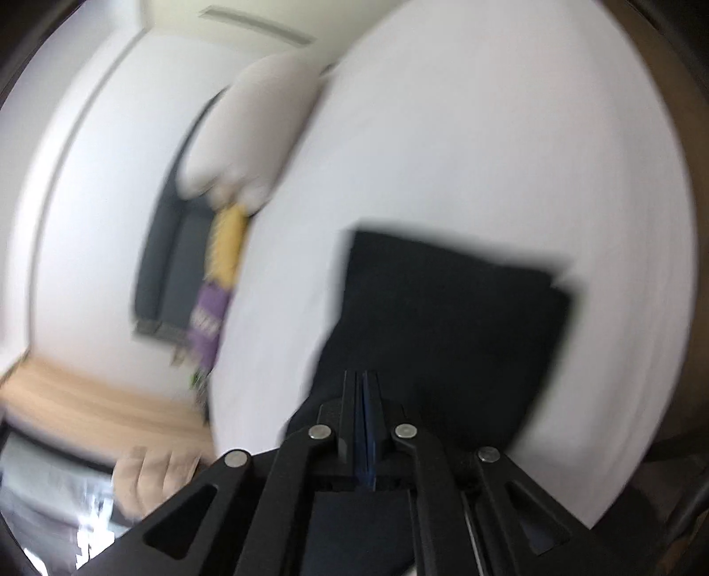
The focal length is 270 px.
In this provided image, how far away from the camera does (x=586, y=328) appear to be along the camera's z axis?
0.092 meters

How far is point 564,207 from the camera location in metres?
0.110

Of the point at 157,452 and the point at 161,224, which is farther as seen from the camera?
the point at 161,224

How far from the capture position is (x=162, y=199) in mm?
1497

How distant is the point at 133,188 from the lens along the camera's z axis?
1.406 metres

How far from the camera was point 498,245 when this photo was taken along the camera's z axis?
0.147 metres

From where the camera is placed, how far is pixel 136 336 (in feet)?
5.386

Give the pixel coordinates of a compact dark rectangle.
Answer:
(451, 319)

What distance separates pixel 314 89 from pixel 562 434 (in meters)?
1.128

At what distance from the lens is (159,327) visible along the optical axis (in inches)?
65.99

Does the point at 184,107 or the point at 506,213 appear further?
the point at 184,107

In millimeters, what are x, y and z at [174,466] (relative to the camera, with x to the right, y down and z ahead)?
(-999, 912, 1075)

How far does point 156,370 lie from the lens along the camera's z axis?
69.36 inches

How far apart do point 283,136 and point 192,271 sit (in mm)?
1373

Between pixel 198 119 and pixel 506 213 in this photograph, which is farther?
pixel 198 119

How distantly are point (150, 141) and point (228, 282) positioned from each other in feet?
4.944

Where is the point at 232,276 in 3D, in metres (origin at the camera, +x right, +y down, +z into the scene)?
(-0.555, -0.125, 1.170)

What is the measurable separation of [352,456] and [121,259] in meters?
2.281
